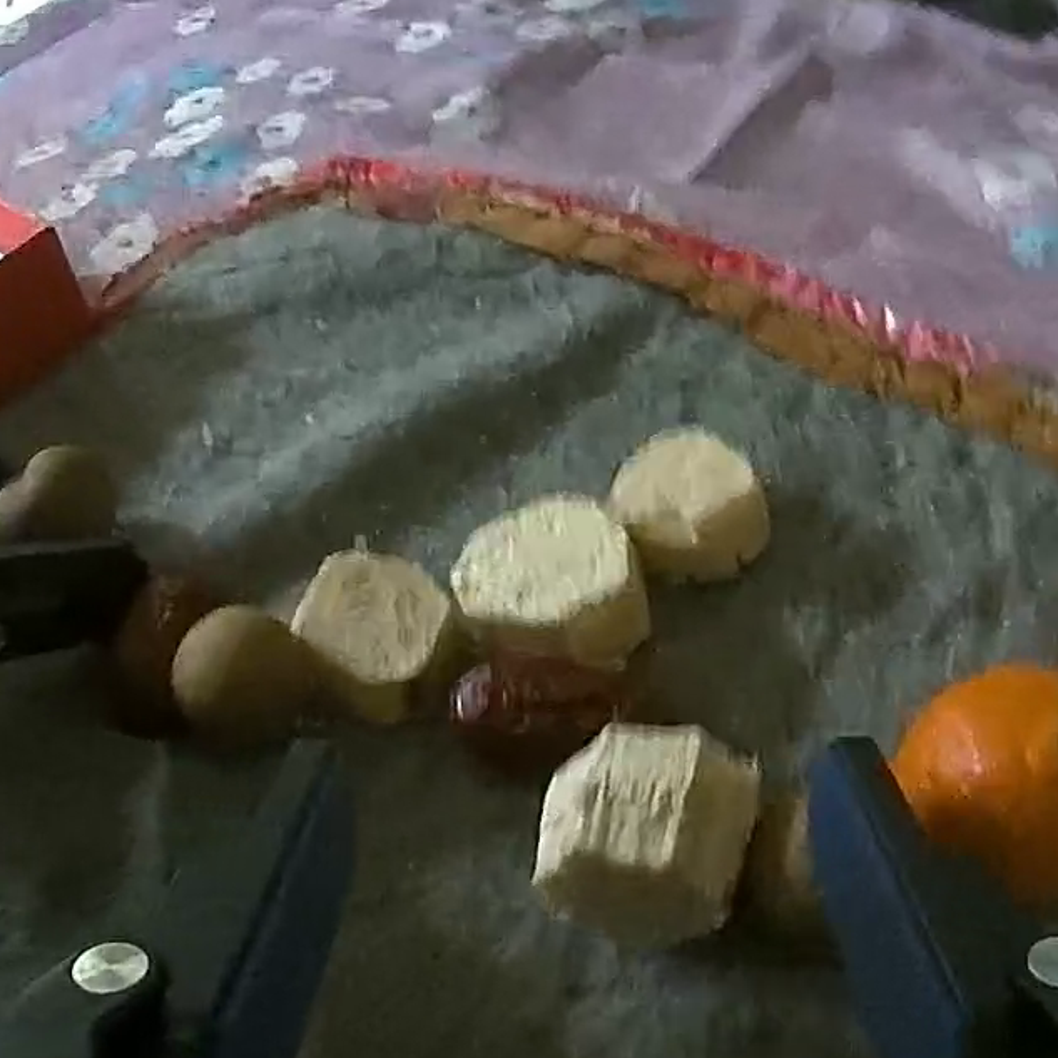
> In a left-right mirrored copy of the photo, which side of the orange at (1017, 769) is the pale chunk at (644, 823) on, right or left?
right
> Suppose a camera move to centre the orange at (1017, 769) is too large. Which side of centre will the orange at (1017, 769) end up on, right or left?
left
